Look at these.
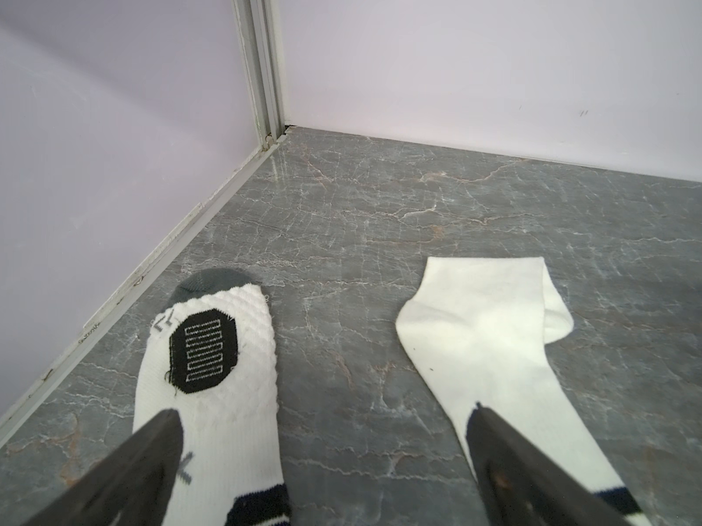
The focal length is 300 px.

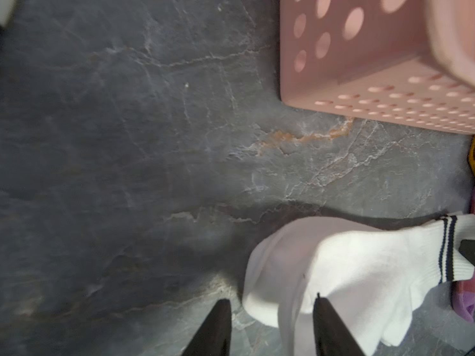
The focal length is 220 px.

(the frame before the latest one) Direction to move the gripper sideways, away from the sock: right.
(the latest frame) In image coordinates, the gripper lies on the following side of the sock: left.
